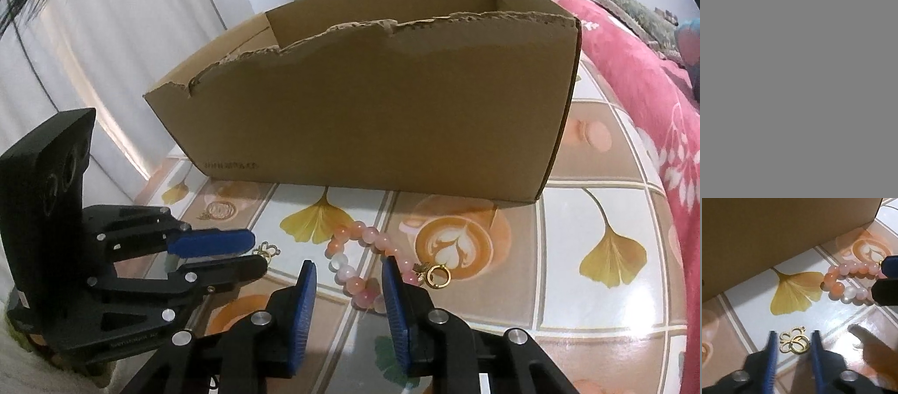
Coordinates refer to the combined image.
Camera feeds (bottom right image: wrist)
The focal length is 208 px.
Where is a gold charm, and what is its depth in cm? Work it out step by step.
Pixel: (794, 344)
Edge pixels: (794, 327), (795, 354)
Span in pixels = √((795 - 794)² + (354 - 327)²) = 27 px
Physical span ≈ 1.8 cm
Distance = focal length × physical span / span in pixels = 208 × 1.8 / 27 = 13.9 cm
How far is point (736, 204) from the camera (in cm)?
10.3
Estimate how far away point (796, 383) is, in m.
0.113
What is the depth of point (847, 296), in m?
0.155
